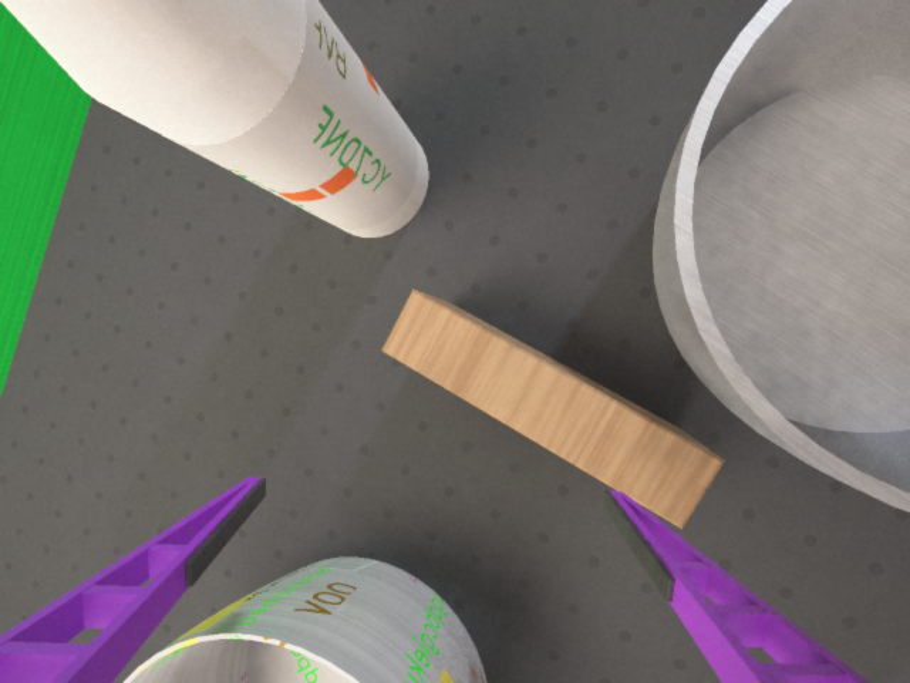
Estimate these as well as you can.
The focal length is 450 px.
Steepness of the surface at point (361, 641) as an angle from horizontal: 86 degrees
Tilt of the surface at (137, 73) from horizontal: 69 degrees
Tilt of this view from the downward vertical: 13 degrees
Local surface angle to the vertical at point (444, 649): 8 degrees
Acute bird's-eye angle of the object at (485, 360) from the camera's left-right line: 29 degrees
